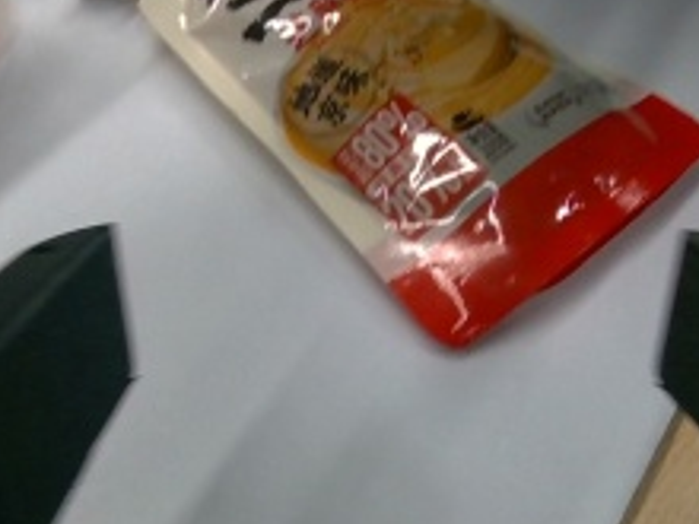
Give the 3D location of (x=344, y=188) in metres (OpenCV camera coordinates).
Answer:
(-0.001, -0.017, 0.159)

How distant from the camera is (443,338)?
0.143 meters

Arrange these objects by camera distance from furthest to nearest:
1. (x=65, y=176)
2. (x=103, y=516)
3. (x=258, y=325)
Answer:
(x=65, y=176), (x=258, y=325), (x=103, y=516)

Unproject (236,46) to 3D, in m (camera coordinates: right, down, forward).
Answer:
(-0.029, -0.056, 0.179)

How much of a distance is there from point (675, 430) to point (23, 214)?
6.10 inches

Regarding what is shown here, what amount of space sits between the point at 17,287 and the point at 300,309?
0.078 metres

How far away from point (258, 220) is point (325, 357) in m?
0.039

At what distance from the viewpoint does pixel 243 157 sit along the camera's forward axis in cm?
17.7

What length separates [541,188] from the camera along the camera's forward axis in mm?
151

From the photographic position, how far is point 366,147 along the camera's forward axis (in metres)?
0.160

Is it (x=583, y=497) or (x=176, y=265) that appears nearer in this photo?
(x=583, y=497)

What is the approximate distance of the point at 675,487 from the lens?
0.137m

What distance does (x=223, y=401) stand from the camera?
5.57 inches

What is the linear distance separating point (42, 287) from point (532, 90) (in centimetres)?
12.3

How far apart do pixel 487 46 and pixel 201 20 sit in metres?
0.075

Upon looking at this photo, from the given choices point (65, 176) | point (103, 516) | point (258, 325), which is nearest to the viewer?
point (103, 516)

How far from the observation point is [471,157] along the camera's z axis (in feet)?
0.505

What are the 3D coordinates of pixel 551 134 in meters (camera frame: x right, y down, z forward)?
(0.046, -0.029, 0.157)

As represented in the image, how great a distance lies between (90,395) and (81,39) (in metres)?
0.146

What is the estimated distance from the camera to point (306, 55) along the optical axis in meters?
0.174

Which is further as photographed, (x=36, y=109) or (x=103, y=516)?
(x=36, y=109)

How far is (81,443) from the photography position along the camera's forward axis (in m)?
0.084

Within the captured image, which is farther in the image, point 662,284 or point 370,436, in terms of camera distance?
point 662,284
